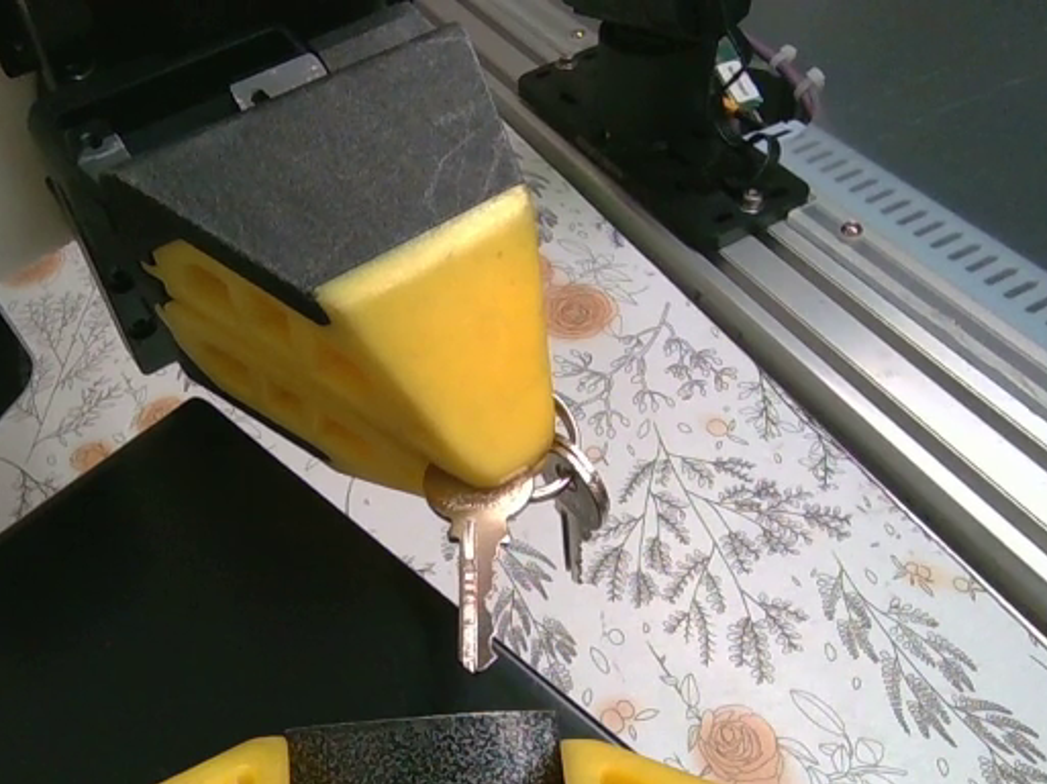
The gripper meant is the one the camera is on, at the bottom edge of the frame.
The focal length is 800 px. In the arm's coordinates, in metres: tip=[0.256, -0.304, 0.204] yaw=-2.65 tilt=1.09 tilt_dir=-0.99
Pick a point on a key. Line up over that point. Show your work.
Key: pixel (582, 505)
Spot straight below the gripper: (430, 782)
Error right in the image ≈ 0.022 m
Error up in the image ≈ 0.046 m
Image right, in the arm's axes = (cos(yaw), sin(yaw)) = (cos(-2.65), sin(-2.65)) = (-0.882, -0.472)
Image up, in the arm's axes = (-sin(yaw), cos(yaw)) = (0.472, -0.882)
Move = error right · image right + error up · image up = 0.022 · (-0.882, -0.472) + 0.046 · (0.472, -0.882) = (0.002, -0.051) m
Target = tip + move = (0.256, -0.304) + (0.002, -0.051) = (0.258, -0.355) m
Length of the move = √(0.002² + (-0.051)²) = 0.051 m
Lined up to begin with (within 0.02 m)? 0.051 ≥ 0.02, so no
